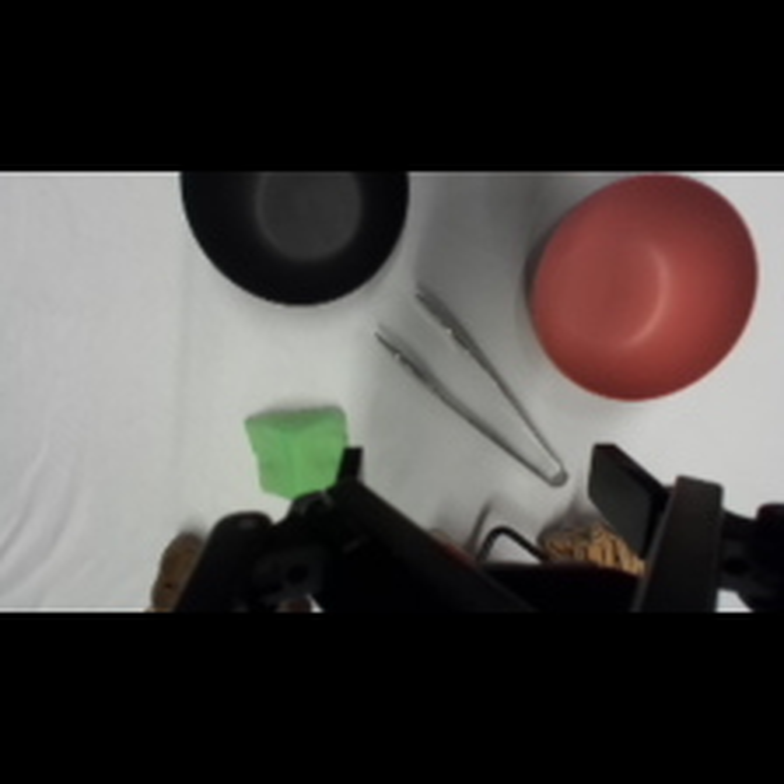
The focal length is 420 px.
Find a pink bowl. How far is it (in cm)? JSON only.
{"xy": [645, 285], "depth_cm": 38.4}
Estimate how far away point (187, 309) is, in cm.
40.4
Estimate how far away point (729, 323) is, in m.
0.34
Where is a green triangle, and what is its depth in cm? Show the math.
Location: (295, 449)
Endpoints: (258, 458), (347, 443)
Size in the image = √((347 - 258)² + (458 - 443)²) = 90 px
Physical size ≈ 8.8 cm
Distance = focal length × physical size / size in the image = 420 × 8.8 / 90 = 41.1 cm
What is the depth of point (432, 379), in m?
0.41
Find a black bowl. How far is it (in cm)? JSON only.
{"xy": [295, 229], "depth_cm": 38.6}
